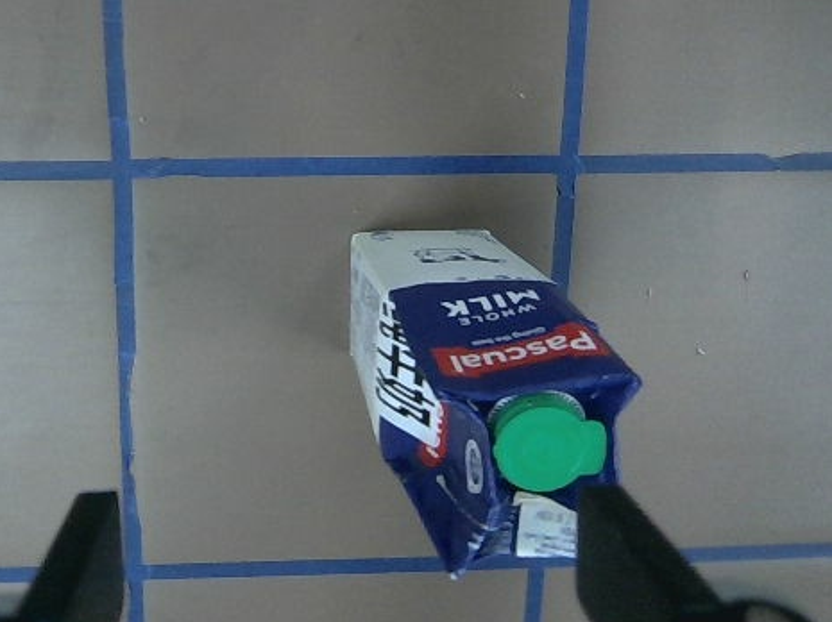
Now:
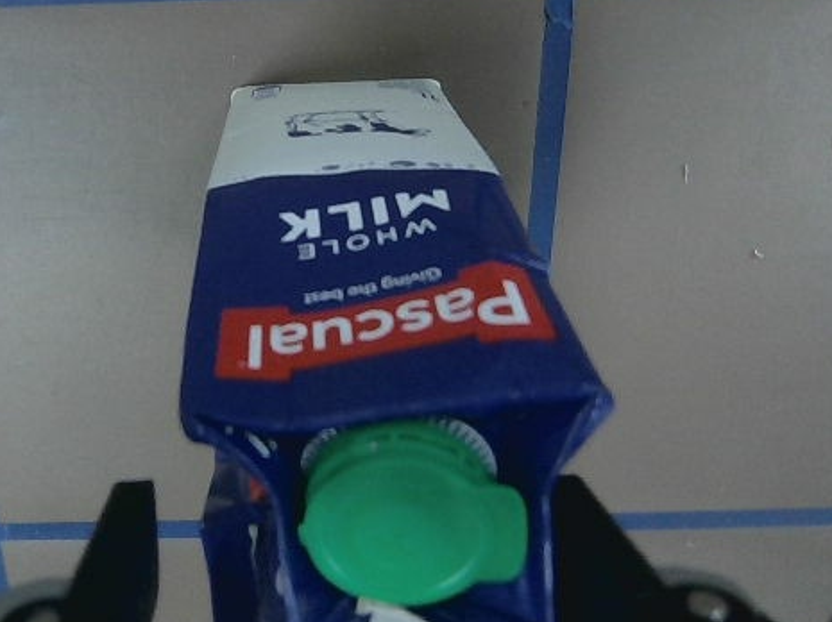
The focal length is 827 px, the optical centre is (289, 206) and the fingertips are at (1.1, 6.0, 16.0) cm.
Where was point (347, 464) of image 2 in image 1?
[516, 414]
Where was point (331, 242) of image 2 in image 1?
[477, 316]
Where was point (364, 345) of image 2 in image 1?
[513, 362]
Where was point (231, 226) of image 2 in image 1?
[415, 309]
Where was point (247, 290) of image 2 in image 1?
[440, 339]
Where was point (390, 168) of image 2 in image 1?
[497, 279]
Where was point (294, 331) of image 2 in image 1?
[473, 357]
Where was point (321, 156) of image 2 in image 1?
[450, 273]
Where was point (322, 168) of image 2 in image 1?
[457, 279]
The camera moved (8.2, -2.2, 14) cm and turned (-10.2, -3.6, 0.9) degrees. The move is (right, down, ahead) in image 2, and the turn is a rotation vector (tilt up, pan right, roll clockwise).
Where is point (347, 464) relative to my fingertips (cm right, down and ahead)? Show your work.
Match in image 1: (516, 414)
Lens distortion: small
Without the rotation = (516, 414) rotated by (10.2, 3.6, -0.9) degrees = (568, 261)
Parallax in x = 568 - 347 = 221 px
Pixels from centre = 568 - 289 = 279 px
Depth = (focal length * move right - pixels from centre * move ahead) / parallax = (827 * 8.2 - 279 * 14) / 221 = (6781.4 - 3906) / 221 = 2875.4 / 221 = 13.0 cm
Right of the camera = (x - centre x) * depth / focal length = (347 - 289) * 13.0 / 827 = 0.9 cm
Down from the camera = (y - centre y) * depth / focal length = (464 - 206) * 13.0 / 827 = 4.1 cm
From the fingertips = (right, down, depth) - fingertips = (0.9, 4.1, 13.0) - (1.1, 6.0, 16.0) = (-0.2, -1.9, -3.0) cm
Is that point where the fingertips would close? no
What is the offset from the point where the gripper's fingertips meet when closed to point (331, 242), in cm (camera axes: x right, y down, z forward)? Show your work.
Match in image 1: (477, 316)
Lens distortion: small
Without the rotation = (477, 316) rotated by (10.2, 3.6, -0.9) degrees = (532, 165)
Parallax in x = 532 - 331 = 201 px
Pixels from centre = 532 - 289 = 243 px
Depth = (focal length * move right - pixels from centre * move ahead) / parallax = (827 * 8.2 - 243 * 14) / 201 = (6781.4 - 3402) / 201 = 3379.4 / 201 = 16.8 cm
Right of the camera = (x - centre x) * depth / focal length = (331 - 289) * 16.8 / 827 = 0.9 cm
Down from the camera = (y - centre y) * depth / focal length = (242 - 206) * 16.8 / 827 = 0.7 cm
From the fingertips = (right, down, depth) - fingertips = (0.9, 0.7, 16.8) - (1.1, 6.0, 16.0) = (-0.2, -5.3, 0.8) cm
Is that point where the fingertips would close? no
